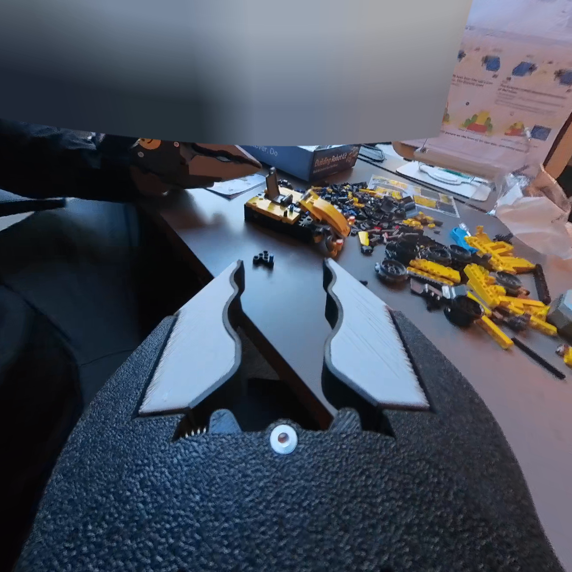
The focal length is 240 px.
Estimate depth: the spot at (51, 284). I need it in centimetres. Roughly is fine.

The spot at (51, 284) sits about 28 cm away.

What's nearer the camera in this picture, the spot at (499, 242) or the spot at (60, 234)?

The spot at (60, 234) is in front.

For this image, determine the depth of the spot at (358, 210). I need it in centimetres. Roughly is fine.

42 cm from the camera.

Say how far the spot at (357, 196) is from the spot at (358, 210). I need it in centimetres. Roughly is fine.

Around 4 cm, point to point.

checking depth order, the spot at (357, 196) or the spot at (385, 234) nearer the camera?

The spot at (385, 234) is closer to the camera.

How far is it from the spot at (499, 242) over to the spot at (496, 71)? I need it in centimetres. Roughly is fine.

Best guess: 38 cm.

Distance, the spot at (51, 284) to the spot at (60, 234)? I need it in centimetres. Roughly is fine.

Looks like 9 cm.

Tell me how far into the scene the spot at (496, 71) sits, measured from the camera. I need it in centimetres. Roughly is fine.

The spot at (496, 71) sits about 48 cm away.

